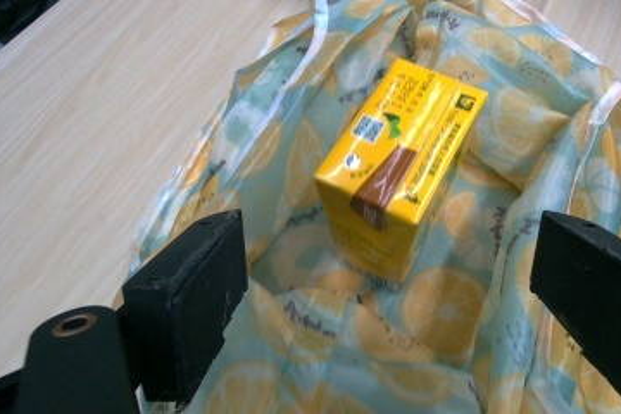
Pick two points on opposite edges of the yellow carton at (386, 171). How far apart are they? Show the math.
True span ≈ 9.9 cm
Edges: (346, 259), (432, 71)
Apparent span = √((432 − 346)² + (259 − 71)²) = 207 px
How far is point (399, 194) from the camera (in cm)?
12.7
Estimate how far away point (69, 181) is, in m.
0.267
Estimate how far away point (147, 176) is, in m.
0.265
